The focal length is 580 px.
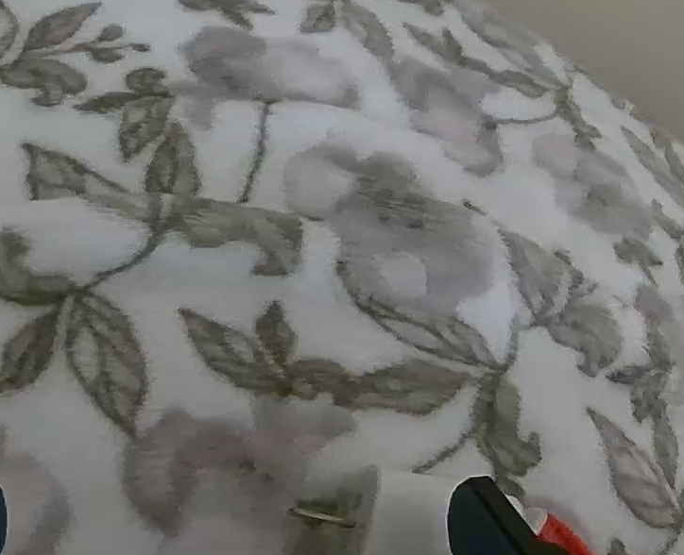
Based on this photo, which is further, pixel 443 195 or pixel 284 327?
pixel 443 195

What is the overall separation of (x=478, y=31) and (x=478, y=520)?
0.844 feet

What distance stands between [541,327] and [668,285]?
10.4cm

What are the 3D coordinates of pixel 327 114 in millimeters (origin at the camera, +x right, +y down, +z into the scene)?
(-4, -59, 206)

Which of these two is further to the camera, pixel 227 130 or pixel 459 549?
pixel 227 130

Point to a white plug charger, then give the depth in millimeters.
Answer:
(383, 548), 119 millimeters

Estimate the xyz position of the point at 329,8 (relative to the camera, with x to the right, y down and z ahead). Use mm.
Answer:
(-1, -122, 245)

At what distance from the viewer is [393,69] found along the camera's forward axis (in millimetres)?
238

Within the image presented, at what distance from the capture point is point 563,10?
32.4 cm

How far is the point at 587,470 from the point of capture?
0.182 m

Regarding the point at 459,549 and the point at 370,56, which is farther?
the point at 370,56

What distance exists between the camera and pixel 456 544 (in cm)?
10.9

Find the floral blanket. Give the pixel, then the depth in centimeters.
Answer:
(132, 242), 14.5 centimeters

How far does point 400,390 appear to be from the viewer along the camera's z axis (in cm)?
16.7

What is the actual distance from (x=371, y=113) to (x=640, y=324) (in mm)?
131

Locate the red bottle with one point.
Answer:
[567, 539]

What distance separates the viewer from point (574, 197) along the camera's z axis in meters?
0.247

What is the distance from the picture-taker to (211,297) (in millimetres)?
156

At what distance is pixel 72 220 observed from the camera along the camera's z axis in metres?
0.138

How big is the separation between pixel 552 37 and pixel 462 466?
29.2 centimetres
